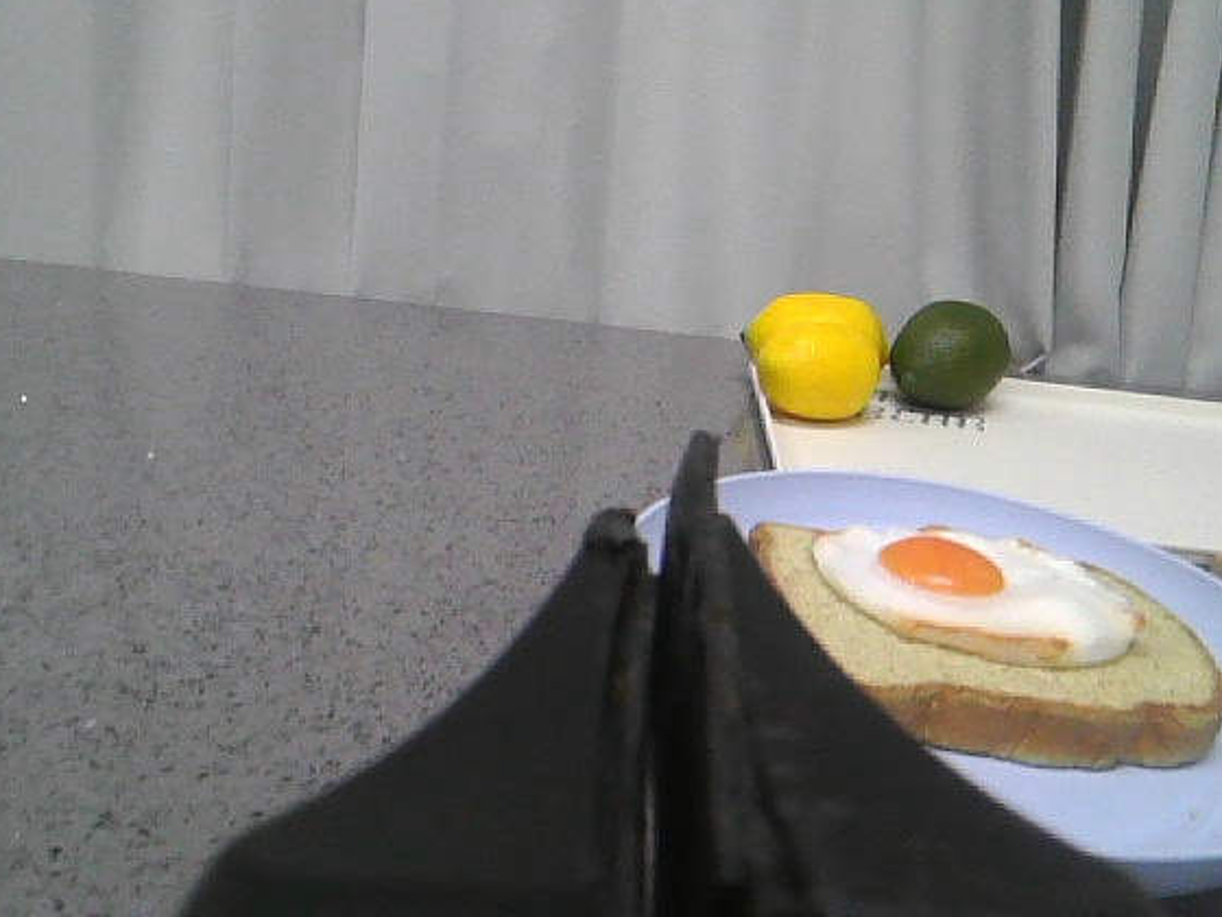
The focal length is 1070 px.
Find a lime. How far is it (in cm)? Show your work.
Pixel: (950, 350)
Edge pixels: (950, 300), (950, 409)
Size in pixels = 409 - 300 = 109 px
Physical size: about 6.8 cm
Depth = focal length * physical size / size in pixels = 1070 * 6.8 / 109 = 66.8 cm
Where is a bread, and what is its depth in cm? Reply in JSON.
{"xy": [1148, 708], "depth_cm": 30.7}
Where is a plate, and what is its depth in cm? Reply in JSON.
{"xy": [1199, 828], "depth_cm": 28.7}
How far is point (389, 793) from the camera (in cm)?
6.1
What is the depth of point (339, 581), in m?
0.374
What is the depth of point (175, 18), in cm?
73.7
